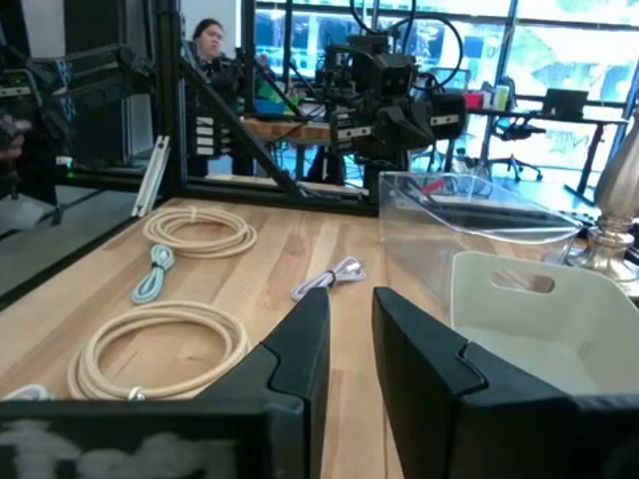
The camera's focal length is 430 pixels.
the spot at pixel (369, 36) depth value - 585 mm.
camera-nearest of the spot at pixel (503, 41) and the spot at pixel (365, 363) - The spot at pixel (365, 363).
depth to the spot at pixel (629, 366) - 326 mm.
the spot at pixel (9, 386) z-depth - 318 mm.
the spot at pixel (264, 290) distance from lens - 480 mm.
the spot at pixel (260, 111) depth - 1925 mm.
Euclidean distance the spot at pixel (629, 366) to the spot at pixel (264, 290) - 336 mm.
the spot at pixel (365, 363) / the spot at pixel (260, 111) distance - 1718 mm.
